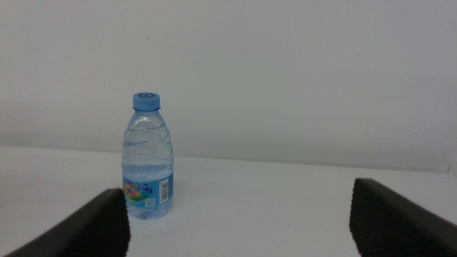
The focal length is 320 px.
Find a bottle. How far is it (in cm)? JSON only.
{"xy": [146, 147], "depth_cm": 41.6}
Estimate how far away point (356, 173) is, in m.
0.627
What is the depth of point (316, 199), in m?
0.525
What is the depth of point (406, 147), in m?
0.680
